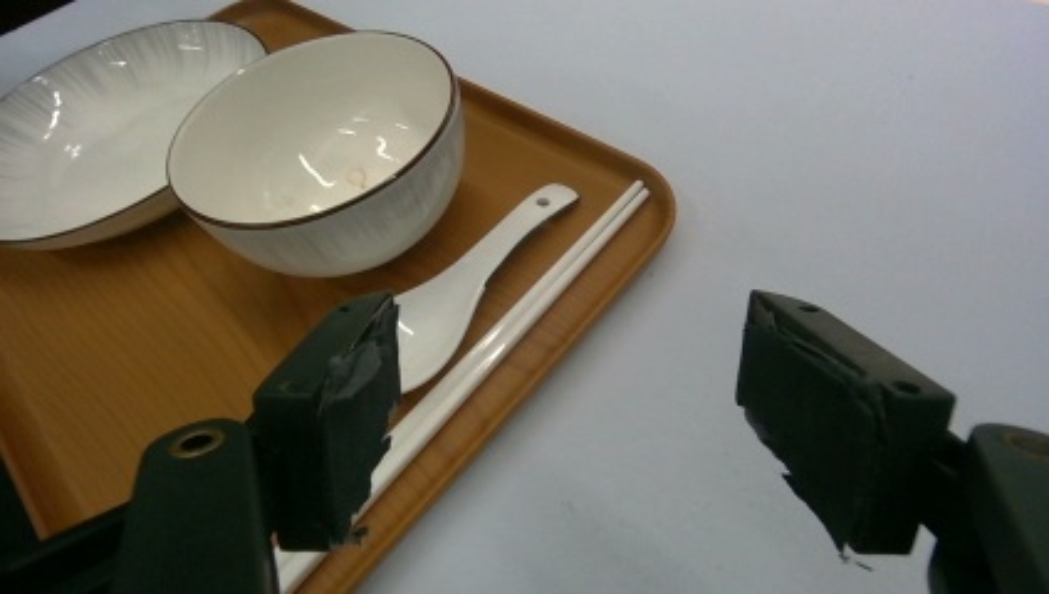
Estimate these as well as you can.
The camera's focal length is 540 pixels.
Q: Could you tell me how far apart the bowl at [315, 159] and the tray at [152, 325] really are?
A. 400 millimeters
B. 56 millimeters
C. 107 millimeters
D. 207 millimeters
A: C. 107 millimeters
Q: Wider than 63 millimeters? I mean the bowl at [315, 159].
A. No
B. Yes
A: B. Yes
Q: Estimate the distance between the camera and the bowl at [315, 159].
A. 423 millimeters
B. 255 millimeters
A: B. 255 millimeters
